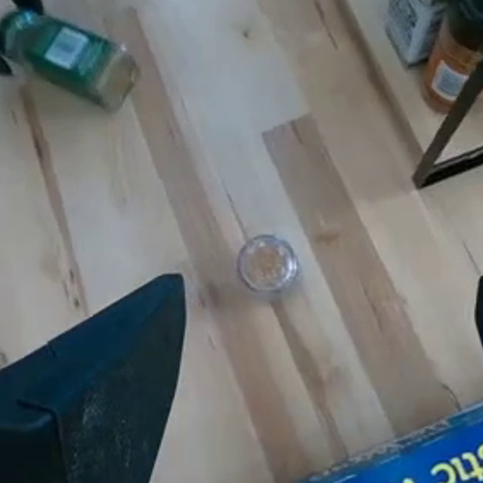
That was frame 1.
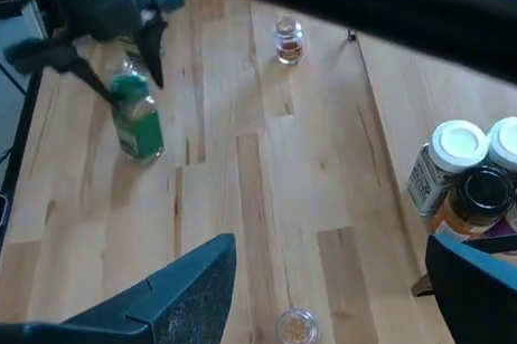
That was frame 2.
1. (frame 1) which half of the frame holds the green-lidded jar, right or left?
left
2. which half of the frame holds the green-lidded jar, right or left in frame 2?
left
